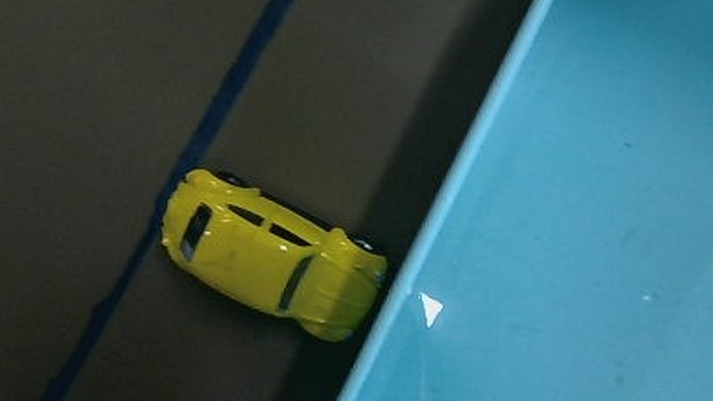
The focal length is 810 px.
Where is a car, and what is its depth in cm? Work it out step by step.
Position in the image: (267, 253)
Edges: (167, 203), (370, 305)
Size in the image = √((370 - 167)² + (305 - 203)²) = 227 px
Actual size ≈ 10.5 cm
Distance = focal length · actual size / size in the image = 810 · 10.5 / 227 = 37.5 cm
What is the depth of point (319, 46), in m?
0.383
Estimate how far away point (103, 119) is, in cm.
39.1
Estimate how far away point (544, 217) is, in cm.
38.6
